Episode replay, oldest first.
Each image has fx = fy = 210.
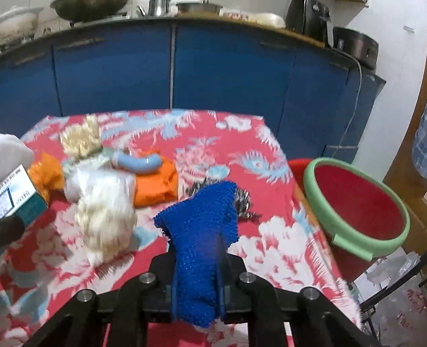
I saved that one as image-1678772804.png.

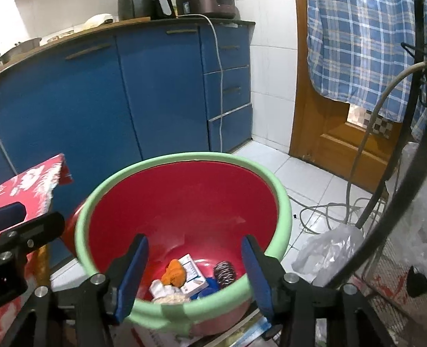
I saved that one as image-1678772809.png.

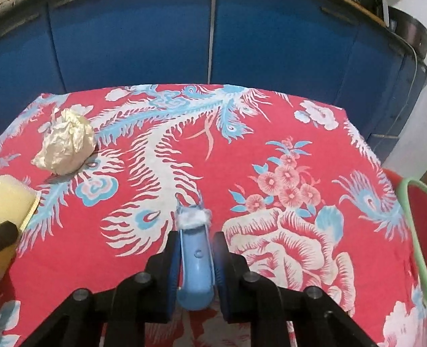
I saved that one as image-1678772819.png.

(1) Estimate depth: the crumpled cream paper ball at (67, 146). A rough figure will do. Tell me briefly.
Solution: Roughly 0.13m from the viewpoint.
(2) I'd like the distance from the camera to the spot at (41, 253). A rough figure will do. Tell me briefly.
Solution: I'd estimate 0.10m.
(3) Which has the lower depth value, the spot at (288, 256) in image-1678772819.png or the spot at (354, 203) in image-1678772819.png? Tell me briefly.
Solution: The spot at (288, 256) in image-1678772819.png, by the look of it.
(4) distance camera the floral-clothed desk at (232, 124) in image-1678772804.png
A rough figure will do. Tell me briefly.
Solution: I'd say 0.42m.
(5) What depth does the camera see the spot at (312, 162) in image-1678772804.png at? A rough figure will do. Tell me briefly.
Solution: Around 0.37m.
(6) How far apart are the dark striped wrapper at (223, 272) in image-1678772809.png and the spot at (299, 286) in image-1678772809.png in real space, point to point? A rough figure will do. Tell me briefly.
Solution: It comes to 0.33m.
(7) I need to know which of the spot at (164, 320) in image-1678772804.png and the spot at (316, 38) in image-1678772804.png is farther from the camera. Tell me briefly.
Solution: I'd go with the spot at (316, 38) in image-1678772804.png.
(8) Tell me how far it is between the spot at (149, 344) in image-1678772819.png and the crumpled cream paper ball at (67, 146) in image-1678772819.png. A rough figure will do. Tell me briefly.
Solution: Around 0.15m.
